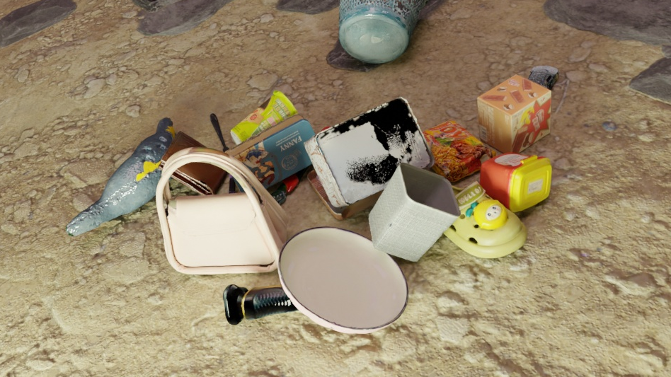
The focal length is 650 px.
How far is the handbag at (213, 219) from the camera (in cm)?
101.3
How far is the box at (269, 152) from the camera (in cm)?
118.2
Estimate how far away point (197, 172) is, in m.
1.222
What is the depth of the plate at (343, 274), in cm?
93.3
